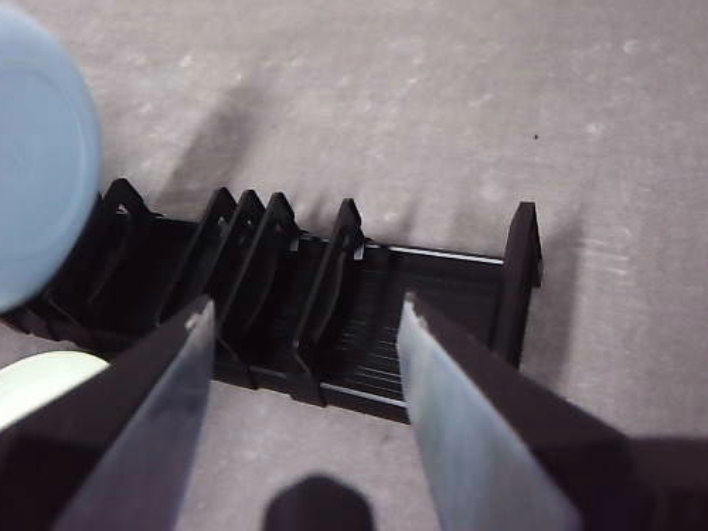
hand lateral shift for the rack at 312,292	Right by 0.003 m.
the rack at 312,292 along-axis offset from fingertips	0.206 m.
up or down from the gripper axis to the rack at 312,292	Down.
